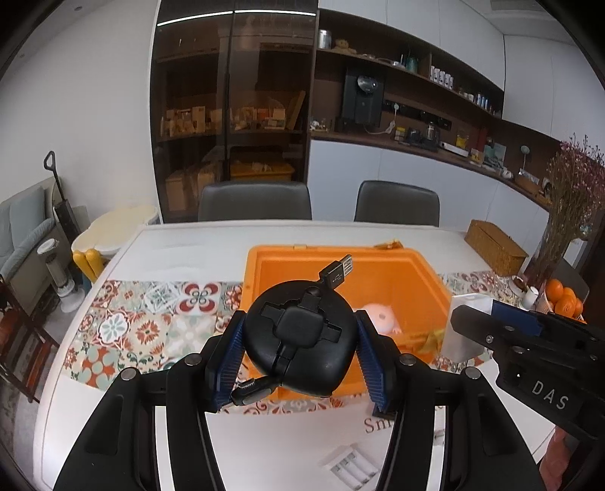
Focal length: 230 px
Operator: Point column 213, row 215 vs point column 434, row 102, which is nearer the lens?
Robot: Point column 213, row 215 is in front.
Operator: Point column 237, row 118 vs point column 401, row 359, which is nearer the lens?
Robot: Point column 401, row 359 is in front.
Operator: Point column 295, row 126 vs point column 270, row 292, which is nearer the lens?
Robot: Point column 270, row 292 is in front.
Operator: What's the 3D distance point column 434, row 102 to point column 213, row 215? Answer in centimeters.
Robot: It comes to 179.0 centimeters.
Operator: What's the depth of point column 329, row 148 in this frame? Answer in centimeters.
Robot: Roughly 105.5 centimeters.
